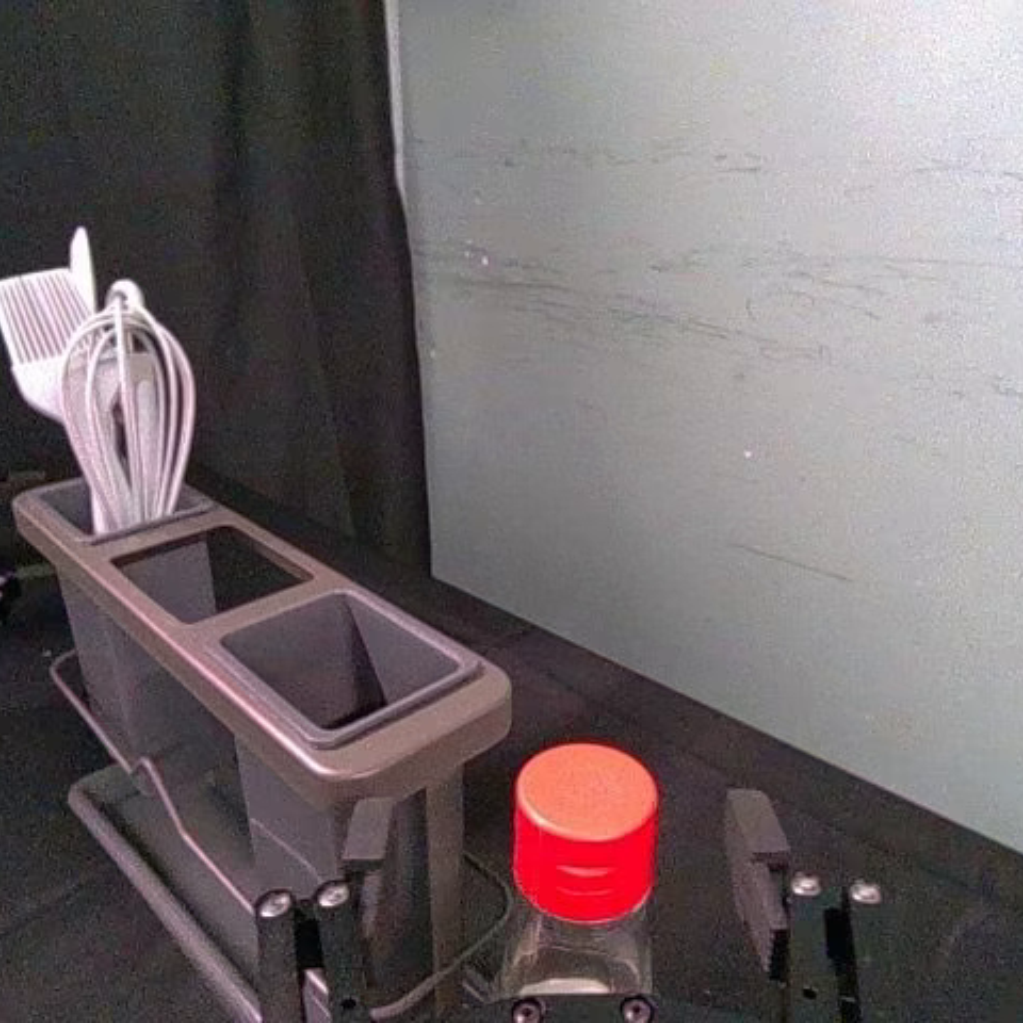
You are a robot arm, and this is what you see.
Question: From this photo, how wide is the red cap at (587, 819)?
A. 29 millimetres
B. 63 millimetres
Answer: A.

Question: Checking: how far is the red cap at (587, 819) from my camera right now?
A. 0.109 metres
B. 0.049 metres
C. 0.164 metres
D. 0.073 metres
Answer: C.

